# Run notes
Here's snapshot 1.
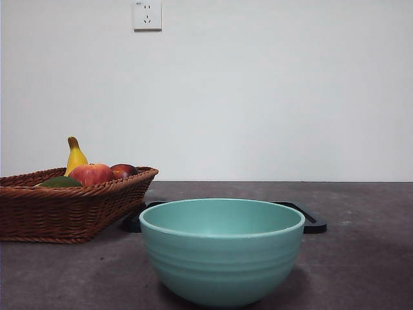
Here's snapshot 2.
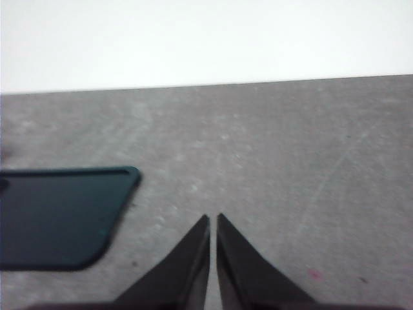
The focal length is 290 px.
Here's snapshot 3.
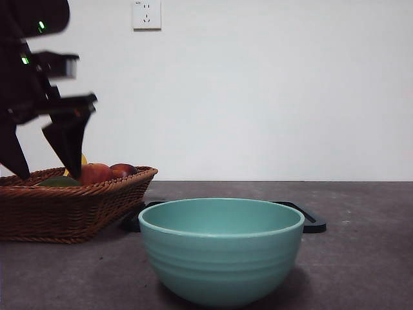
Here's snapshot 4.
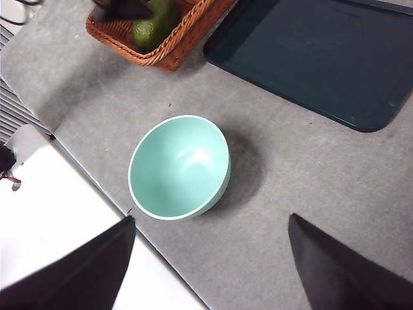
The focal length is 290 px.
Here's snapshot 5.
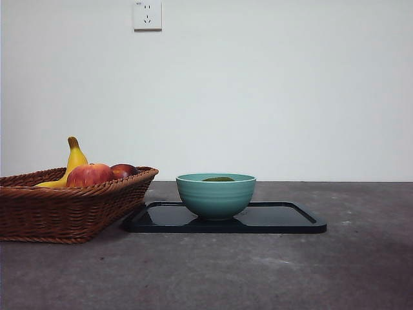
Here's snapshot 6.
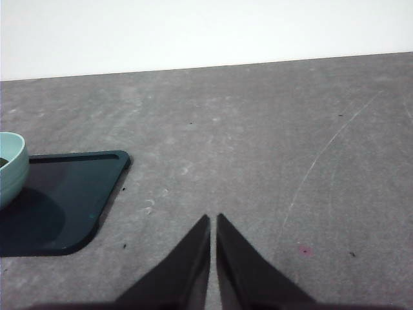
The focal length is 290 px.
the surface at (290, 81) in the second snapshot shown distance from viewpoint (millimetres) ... 678
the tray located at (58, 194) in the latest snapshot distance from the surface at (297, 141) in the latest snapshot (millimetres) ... 298
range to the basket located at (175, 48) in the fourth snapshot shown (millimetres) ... 398
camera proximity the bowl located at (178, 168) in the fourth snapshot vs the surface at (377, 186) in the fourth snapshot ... surface at (377, 186) in the fourth snapshot
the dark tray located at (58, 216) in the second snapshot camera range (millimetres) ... 330
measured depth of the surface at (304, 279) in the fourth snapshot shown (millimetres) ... 105
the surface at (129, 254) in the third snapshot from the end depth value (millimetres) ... 117
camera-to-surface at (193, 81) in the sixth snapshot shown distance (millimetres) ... 616
